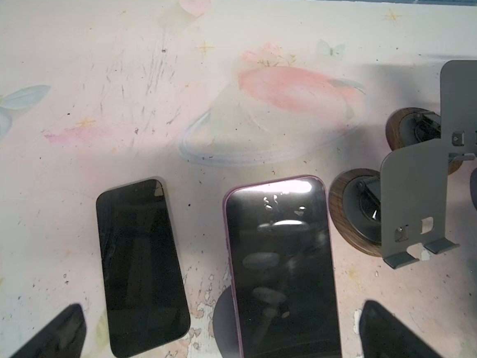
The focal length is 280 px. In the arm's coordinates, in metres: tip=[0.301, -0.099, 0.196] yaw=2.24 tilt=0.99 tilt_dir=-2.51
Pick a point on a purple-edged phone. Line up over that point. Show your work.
Purple-edged phone: at (280, 269)
Spot straight below the gripper: (203, 321)
Offset right in the picture ≈ 0.048 m
Offset up in the picture ≈ 0.027 m
Picture right, in the arm's axes = (cos(yaw), sin(yaw)) = (cos(2.24), sin(2.24)) = (-0.620, 0.784)
Picture up, in the arm's axes = (-sin(yaw), cos(yaw)) = (-0.784, -0.620)
Move = offset right · picture right + offset up · picture up = 0.048 · (-0.620, 0.784) + 0.027 · (-0.784, -0.620) = (-0.051, 0.021) m
New position = tip + move = (0.301, -0.099) + (-0.051, 0.021) = (0.250, -0.078) m
Length of the move = √((-0.051)² + 0.021²) = 0.055 m
Already lined up (within 0.02 m)? 0.055 ≥ 0.02, so no
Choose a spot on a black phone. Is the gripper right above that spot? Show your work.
Black phone: at (141, 265)
Spot straight below the gripper: (203, 321)
Offset right in the picture ≈ -0.062 m
Offset up in the picture ≈ 0.045 m
Picture right, in the arm's axes = (cos(yaw), sin(yaw)) = (cos(2.24), sin(2.24)) = (-0.620, 0.784)
Picture up, in the arm's axes = (-sin(yaw), cos(yaw)) = (-0.784, -0.620)
Move = offset right · picture right + offset up · picture up = -0.062 · (-0.620, 0.784) + 0.045 · (-0.784, -0.620) = (0.003, -0.077) m
New position = tip + move = (0.301, -0.099) + (0.003, -0.077) = (0.304, -0.176) m
Length of the move = √(0.003² + (-0.077)²) = 0.077 m
Lined up (within 0.02 m)? 0.077 ≥ 0.02, so no
